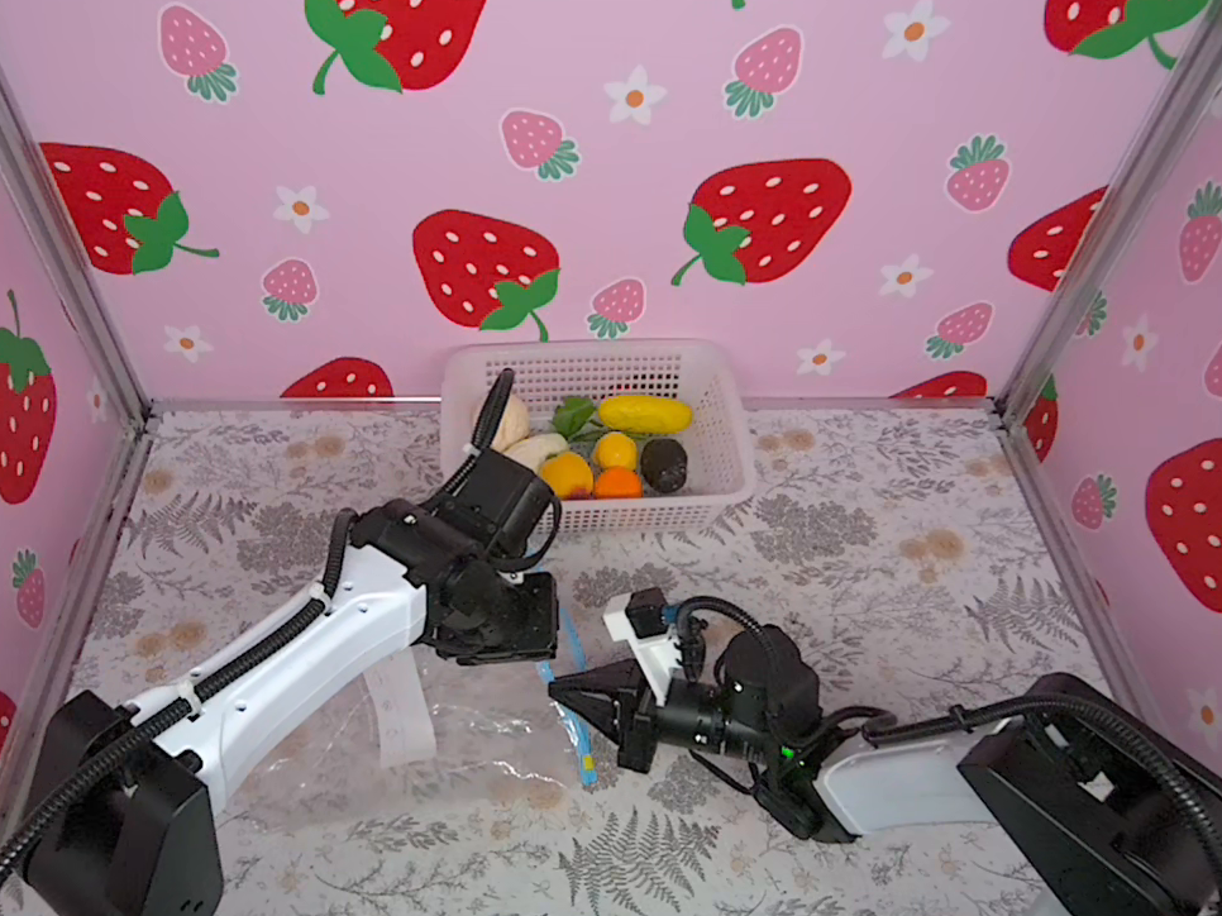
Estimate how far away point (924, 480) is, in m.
1.163
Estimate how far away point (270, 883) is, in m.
0.855
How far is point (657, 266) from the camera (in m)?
1.119
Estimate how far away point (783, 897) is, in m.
0.847
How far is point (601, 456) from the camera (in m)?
1.136
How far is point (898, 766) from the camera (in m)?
0.607
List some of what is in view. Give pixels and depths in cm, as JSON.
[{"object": "yellow toy lemon", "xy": [615, 452], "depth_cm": 113.6}, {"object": "orange toy tangerine", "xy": [615, 481], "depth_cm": 110.8}, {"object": "yellow toy banana", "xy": [634, 414], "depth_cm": 116.8}]
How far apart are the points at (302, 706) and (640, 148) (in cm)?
73.2
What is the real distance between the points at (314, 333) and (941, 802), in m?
0.893
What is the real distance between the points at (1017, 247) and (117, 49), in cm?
102.2
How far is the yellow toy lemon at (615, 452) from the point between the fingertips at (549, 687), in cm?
39.1
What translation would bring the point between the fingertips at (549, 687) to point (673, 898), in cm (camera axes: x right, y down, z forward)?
11.4, 19.7, 1.7
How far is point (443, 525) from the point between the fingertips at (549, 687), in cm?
27.8
